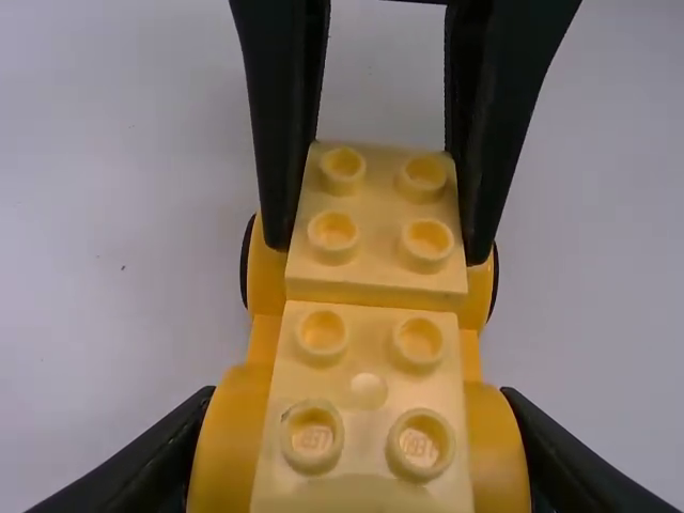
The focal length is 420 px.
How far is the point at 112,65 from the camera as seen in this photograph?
17.5 centimetres

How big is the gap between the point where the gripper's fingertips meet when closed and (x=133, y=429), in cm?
5.2

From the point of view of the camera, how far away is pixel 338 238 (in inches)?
3.15

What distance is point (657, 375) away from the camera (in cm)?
11.8

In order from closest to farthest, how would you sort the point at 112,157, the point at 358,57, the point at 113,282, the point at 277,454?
the point at 277,454
the point at 113,282
the point at 112,157
the point at 358,57

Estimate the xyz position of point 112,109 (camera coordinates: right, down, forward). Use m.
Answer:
(-0.092, -0.058, 0.160)

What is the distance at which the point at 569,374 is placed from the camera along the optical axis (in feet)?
0.38

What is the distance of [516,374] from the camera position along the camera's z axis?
0.375ft

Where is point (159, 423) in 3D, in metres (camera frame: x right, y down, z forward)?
(-0.033, 0.028, 0.071)

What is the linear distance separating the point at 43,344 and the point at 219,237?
54mm

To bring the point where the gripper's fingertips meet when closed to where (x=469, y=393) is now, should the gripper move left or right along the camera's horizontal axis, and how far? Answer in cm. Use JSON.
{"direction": "right", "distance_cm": 2.2}

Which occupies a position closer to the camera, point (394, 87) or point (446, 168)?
point (446, 168)

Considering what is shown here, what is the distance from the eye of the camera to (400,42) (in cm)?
20.6

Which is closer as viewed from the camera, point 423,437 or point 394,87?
point 423,437

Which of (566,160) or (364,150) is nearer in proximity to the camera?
(364,150)

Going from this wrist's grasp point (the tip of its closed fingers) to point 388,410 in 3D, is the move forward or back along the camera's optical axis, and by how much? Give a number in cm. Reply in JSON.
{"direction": "back", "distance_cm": 3.0}

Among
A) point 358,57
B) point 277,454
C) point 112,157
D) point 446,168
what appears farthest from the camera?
point 358,57

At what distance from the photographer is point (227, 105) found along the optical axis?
0.548 feet

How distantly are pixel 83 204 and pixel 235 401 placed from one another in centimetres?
9.9

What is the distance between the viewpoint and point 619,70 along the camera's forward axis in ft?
0.69

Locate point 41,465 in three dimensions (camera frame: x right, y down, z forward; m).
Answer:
(-0.069, 0.046, 0.092)

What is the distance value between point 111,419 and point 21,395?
0.075ft

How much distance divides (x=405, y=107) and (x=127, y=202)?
4.50 inches

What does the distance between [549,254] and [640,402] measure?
0.05 metres

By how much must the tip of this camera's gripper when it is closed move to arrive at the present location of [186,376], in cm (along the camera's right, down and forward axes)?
(-4.2, -0.5, 1.1)

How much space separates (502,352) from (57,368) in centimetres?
11.8

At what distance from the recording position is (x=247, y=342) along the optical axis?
0.11m
